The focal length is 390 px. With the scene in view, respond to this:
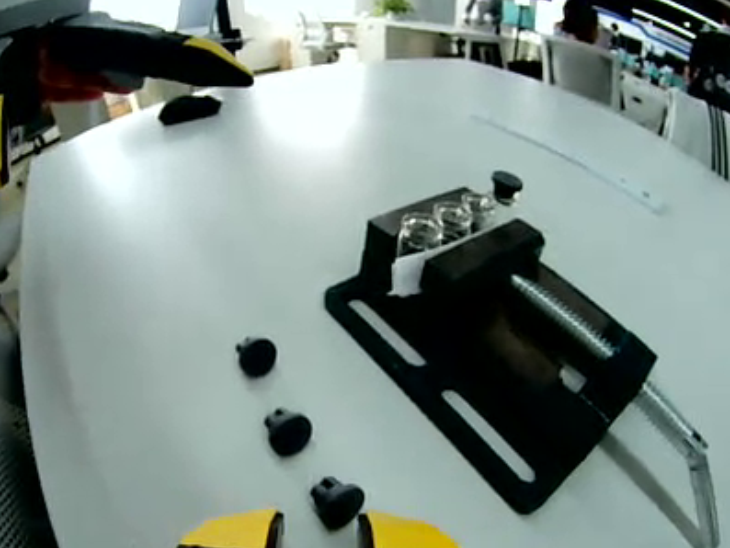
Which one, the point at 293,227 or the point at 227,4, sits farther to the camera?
the point at 227,4

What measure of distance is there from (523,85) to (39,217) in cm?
99.2

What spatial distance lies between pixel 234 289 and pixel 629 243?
329 mm

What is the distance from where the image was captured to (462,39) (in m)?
3.39

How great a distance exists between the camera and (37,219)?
0.30m

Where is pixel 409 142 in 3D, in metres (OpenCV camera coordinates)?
(0.051, -0.146, 0.414)

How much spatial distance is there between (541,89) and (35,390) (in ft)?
3.53

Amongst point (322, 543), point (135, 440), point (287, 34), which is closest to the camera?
point (322, 543)

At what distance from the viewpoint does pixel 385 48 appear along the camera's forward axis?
334.5 cm

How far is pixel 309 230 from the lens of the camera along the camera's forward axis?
26.8 centimetres

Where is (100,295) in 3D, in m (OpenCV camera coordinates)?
(-0.171, 0.009, 0.211)

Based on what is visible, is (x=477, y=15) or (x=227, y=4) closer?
(x=227, y=4)

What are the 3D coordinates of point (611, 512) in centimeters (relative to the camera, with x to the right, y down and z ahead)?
(11.5, 9.8, 12.4)

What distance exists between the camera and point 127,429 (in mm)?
143

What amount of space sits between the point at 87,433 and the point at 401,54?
13.379ft

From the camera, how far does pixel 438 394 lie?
167 mm

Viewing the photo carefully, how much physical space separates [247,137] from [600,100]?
1914 millimetres

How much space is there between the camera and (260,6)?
373.1 centimetres

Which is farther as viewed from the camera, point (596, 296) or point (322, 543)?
point (596, 296)

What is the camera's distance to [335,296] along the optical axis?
0.21 metres

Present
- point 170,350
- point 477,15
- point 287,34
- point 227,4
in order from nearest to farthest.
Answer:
point 170,350, point 227,4, point 477,15, point 287,34

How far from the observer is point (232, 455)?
0.461 feet

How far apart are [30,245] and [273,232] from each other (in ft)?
0.79
